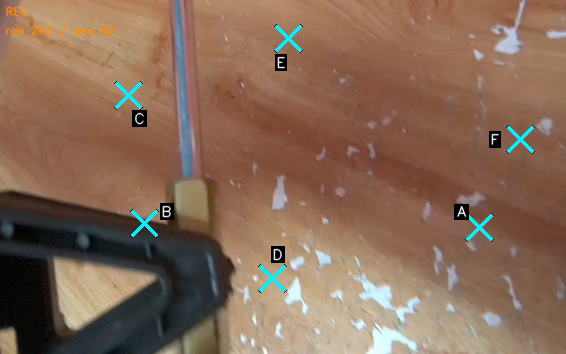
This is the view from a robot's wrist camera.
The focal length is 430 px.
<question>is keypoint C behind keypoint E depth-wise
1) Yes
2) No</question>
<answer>1)</answer>
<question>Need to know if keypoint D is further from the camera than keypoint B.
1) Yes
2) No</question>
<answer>1)</answer>
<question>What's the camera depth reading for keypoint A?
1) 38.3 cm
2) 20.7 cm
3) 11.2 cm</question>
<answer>2)</answer>
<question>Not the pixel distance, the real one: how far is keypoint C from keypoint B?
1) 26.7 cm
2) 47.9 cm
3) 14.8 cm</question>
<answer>1)</answer>
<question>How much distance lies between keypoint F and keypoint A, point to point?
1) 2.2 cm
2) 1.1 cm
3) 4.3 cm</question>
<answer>3)</answer>
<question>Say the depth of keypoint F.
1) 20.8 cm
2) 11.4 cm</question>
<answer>1)</answer>
